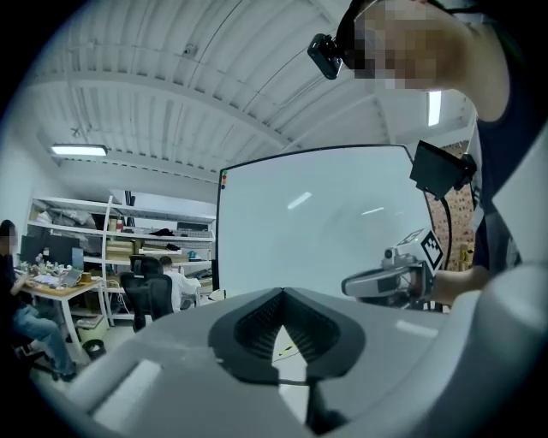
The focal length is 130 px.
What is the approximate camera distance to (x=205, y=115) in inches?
49.08

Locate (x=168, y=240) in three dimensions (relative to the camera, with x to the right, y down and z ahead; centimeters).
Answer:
(-190.9, 33.9, 188.3)

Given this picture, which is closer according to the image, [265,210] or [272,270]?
[272,270]

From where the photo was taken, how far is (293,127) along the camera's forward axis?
1.612m

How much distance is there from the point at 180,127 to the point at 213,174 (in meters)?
1.234

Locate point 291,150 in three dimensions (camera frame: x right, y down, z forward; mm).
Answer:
(243, -1167, 1941)

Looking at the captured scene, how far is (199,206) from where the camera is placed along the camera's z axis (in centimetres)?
406.3

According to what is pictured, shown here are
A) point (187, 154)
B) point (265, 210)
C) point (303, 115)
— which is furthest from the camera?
point (187, 154)

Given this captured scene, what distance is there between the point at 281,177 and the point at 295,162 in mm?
116

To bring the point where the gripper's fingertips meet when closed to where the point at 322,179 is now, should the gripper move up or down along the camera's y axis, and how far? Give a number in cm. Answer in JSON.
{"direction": "up", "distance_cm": 26.0}

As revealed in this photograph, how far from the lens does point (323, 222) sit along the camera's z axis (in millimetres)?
556

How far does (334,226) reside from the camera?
541 mm

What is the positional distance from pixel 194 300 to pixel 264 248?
7.173 ft

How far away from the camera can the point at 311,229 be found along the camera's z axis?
564 mm

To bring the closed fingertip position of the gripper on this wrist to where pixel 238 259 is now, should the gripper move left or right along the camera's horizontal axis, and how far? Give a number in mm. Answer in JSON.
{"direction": "left", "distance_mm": 200}

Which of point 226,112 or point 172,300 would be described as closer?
point 172,300

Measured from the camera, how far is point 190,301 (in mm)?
1140

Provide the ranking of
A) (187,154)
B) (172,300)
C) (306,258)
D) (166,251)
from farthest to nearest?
(187,154)
(166,251)
(172,300)
(306,258)

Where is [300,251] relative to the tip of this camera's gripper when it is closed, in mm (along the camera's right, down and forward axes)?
(96, 77, 450)

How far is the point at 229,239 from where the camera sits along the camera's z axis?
658mm

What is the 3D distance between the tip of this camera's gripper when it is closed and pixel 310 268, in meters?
0.470

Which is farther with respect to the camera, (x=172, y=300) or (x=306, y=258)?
(x=172, y=300)

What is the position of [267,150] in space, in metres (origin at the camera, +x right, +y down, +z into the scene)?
(-0.155, -1.223, 2.067)

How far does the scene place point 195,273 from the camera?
2.054 metres

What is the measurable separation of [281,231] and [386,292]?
18.98 inches

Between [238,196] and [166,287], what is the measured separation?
3.139 feet

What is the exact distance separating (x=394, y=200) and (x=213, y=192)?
3.265 meters
